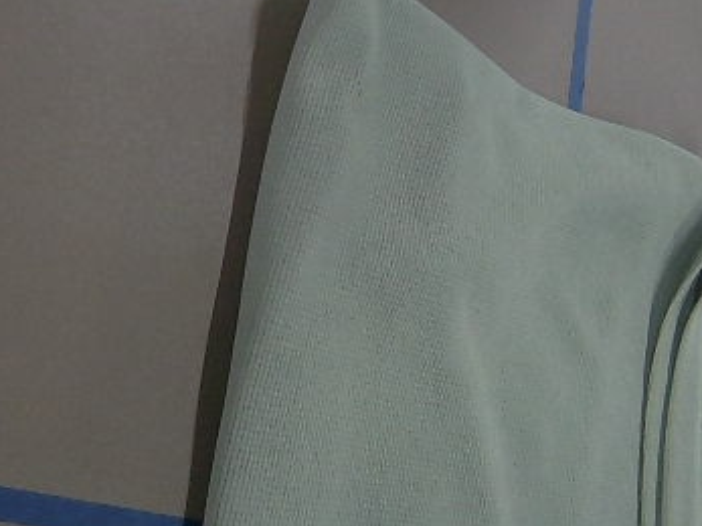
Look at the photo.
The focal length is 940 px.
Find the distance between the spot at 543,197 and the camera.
Around 18 in.
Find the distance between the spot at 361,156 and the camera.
Around 15 in.
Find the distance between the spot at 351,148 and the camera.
Around 15 in.
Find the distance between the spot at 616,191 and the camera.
Around 19 in.
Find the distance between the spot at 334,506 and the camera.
Around 14 in.
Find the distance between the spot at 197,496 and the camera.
Around 12 in.
